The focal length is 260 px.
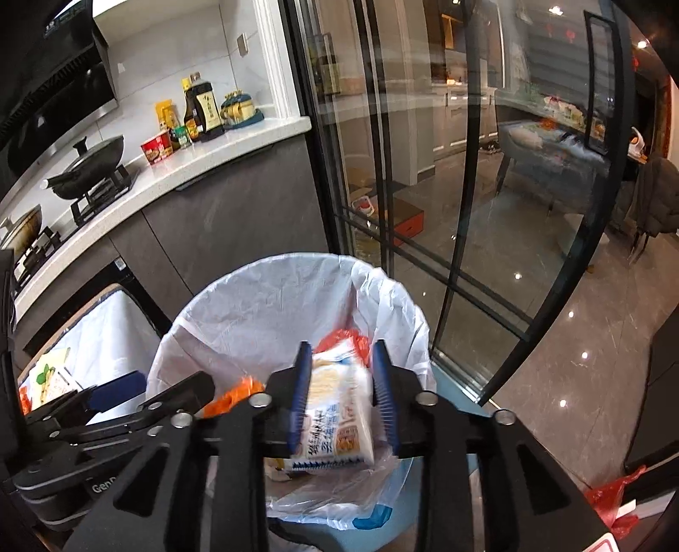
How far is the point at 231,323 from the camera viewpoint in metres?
0.280

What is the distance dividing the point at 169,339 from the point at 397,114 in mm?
559

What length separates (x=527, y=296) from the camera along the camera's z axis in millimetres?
447

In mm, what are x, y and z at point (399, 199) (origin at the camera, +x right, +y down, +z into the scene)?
(145, -216, 625)

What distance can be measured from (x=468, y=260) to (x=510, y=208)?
7.16 inches

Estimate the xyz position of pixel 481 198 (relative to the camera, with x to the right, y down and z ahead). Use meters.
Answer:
(0.266, -0.167, 0.433)

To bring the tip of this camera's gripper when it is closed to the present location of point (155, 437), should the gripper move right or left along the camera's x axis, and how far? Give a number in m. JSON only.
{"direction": "left", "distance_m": 0.056}

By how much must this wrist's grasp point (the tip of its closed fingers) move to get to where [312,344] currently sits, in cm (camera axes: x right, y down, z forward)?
(-3.9, 3.8, 20.1)

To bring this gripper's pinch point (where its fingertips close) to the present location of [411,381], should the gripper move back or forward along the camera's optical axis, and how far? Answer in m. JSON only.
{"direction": "back", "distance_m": 0.042}

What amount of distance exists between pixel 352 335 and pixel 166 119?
45.14 inches

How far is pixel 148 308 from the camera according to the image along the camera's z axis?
65.3 cm

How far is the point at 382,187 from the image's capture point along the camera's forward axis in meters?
0.650

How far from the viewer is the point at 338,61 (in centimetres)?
47.0

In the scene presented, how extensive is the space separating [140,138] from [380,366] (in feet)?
4.145

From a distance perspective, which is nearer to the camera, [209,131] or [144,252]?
[144,252]

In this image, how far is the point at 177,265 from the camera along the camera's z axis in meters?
0.655

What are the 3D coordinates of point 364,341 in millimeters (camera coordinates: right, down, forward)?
(24, 59, 276)

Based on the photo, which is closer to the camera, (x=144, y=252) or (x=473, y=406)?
(x=473, y=406)

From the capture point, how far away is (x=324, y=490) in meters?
0.125

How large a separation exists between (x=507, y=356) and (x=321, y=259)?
56.7 centimetres

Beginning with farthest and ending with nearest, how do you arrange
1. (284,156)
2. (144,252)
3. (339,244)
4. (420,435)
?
(339,244)
(284,156)
(144,252)
(420,435)

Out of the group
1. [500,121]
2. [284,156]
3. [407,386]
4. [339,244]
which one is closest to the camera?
[407,386]

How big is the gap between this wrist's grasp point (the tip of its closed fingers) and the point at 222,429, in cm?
7.8

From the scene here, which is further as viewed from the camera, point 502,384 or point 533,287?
point 502,384

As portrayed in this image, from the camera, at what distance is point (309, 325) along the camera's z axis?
31.7cm

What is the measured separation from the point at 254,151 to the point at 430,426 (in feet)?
2.419

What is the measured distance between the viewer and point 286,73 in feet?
1.896
